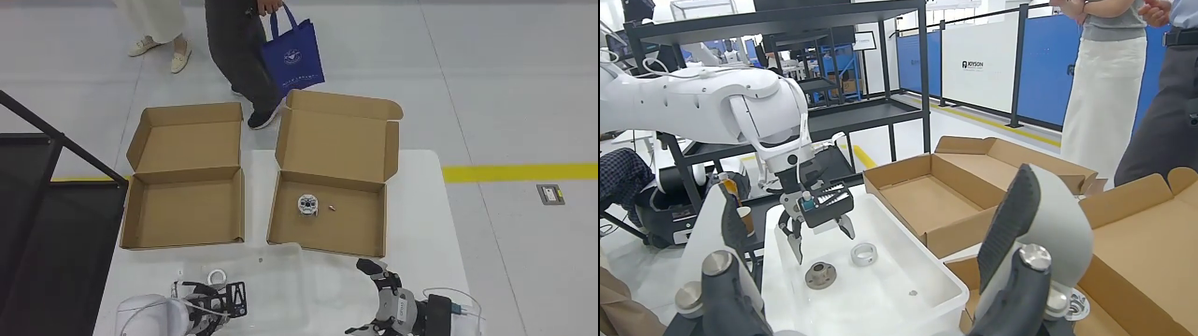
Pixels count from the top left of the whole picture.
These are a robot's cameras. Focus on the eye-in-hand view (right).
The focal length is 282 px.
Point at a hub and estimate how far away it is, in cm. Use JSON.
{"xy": [823, 274], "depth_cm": 47.8}
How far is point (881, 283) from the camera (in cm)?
45.7
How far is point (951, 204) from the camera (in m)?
0.643
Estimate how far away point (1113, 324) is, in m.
0.338
